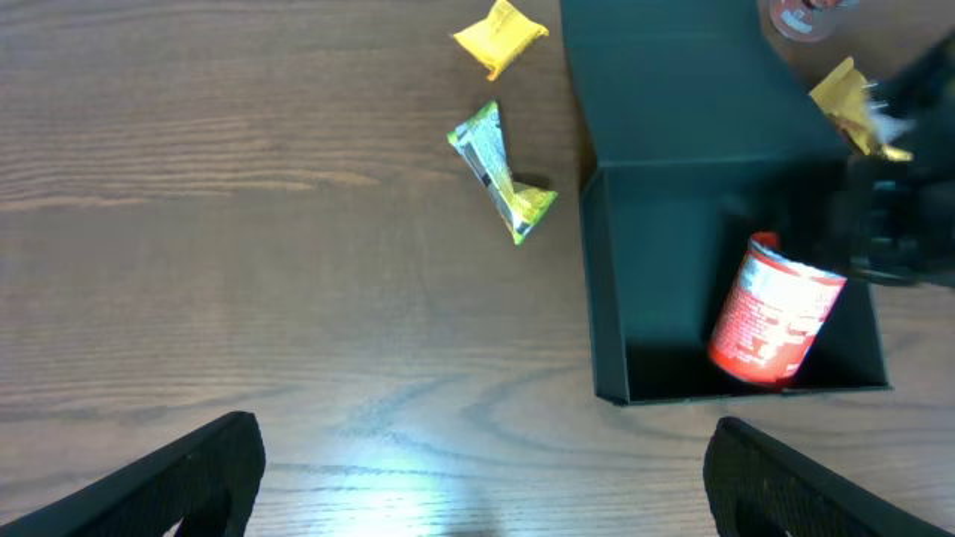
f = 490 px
You're looking through the wrist camera. How would you move to aim straight at the yellow packet near (496,38) in millimeters? A rough figure will do.
Answer:
right: 14 and up: 67
How far must the arm move sideways so the gripper is aligned with the red can near (784,293) in millimeters? A rough figure will do.
Answer:
right: 218
How much do the fingers need to go left or right to get in line with the box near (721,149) in millimeters? A rough figure will do.
Answer:
right: 187
Along the gripper's pointing direction, would the red can near (784,293) lie beyond a 500 mm advance? Write 1 for yes and 0 for no.
Answer:
0
how far ahead along the gripper direction is the yellow packet near (496,38)
Measure in millimeters. A rough figure will do. Digits only.
Answer:
433
What is the distance between the camera and the box in millimeters? A rough figure will do. Digits only.
Answer:
375
